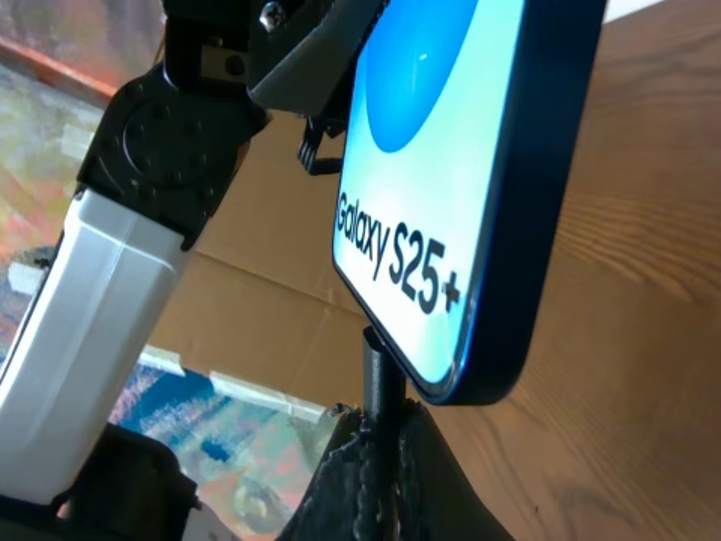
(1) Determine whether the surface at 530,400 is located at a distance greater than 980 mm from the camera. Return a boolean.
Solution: False
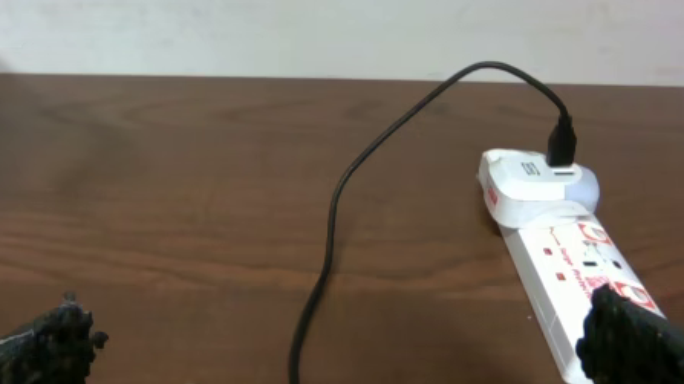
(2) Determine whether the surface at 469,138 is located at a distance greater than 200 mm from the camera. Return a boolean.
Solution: True
